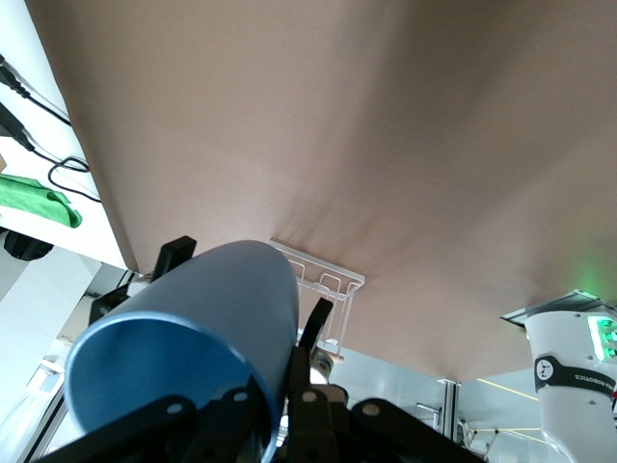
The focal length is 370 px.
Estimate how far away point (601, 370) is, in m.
0.651
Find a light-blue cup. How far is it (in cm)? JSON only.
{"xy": [215, 323], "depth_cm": 12.8}
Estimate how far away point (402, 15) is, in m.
0.359
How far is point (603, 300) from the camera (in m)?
0.670
